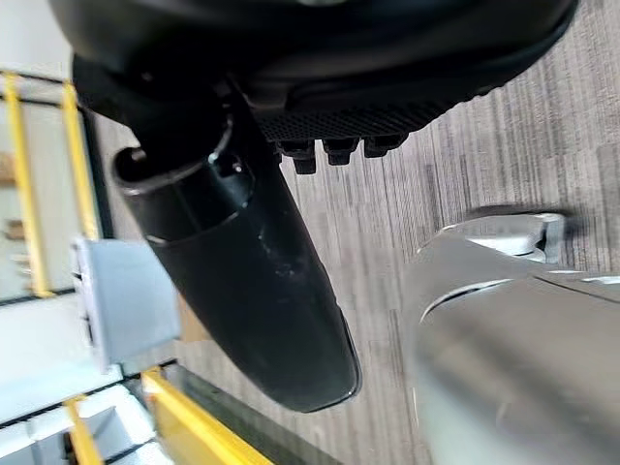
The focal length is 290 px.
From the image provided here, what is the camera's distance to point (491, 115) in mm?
553

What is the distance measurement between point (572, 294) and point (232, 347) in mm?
194

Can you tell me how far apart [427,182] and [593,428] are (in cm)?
62.6

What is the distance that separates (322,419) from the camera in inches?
39.63

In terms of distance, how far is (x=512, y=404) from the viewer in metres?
0.110

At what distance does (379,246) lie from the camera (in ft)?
2.508

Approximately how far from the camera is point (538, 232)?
19.55 inches

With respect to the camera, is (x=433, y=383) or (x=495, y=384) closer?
(x=495, y=384)

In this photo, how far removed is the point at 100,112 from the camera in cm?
5.8

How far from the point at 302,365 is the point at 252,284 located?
0.033 meters

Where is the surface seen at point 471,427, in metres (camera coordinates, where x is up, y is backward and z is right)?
(-0.076, -0.118, 0.066)

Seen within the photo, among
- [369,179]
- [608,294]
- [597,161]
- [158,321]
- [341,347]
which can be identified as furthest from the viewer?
[158,321]

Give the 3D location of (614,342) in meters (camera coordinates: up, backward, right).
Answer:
(-0.039, -0.110, 0.117)

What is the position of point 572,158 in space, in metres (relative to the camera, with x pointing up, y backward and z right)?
(0.137, -0.479, 0.434)

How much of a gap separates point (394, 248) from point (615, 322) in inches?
24.36

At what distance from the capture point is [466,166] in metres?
0.593

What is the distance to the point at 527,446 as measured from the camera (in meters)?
0.099

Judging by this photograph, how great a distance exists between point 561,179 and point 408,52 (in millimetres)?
605

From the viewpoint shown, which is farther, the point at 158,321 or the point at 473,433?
the point at 158,321

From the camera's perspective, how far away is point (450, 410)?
14.3 centimetres

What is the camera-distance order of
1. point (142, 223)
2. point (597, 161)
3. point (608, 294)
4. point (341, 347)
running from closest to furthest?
1. point (142, 223)
2. point (341, 347)
3. point (608, 294)
4. point (597, 161)

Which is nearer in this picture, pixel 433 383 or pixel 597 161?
pixel 433 383

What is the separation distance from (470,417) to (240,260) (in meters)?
0.121
